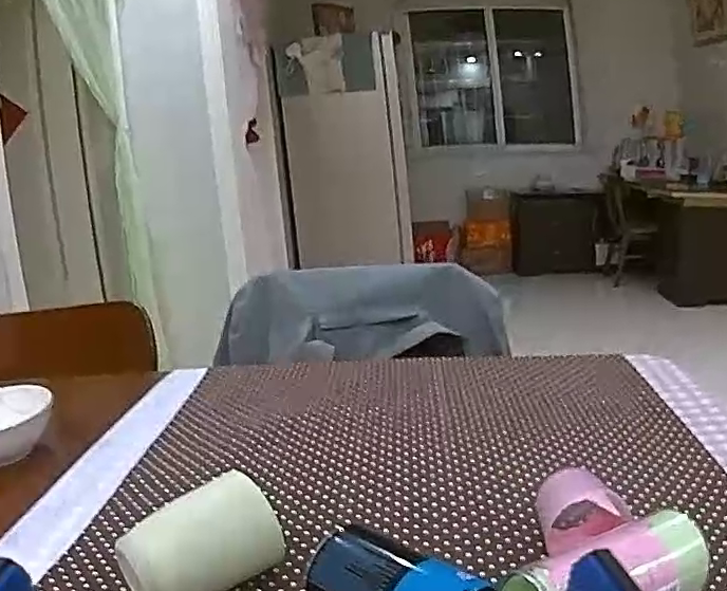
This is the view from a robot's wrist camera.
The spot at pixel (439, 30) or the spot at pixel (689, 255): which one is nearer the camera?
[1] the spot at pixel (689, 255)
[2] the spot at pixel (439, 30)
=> 1
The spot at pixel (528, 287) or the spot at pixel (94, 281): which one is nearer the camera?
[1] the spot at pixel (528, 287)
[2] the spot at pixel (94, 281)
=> 2
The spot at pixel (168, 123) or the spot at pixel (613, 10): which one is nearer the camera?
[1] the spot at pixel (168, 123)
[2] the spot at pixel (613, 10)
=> 1
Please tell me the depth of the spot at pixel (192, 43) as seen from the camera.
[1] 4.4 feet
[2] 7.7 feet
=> 2
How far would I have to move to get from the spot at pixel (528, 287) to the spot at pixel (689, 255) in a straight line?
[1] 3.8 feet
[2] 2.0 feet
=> 1
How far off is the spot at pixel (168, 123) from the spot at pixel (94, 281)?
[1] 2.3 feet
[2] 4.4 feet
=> 1
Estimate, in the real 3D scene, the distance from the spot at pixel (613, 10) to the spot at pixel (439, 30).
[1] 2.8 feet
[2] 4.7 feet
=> 2
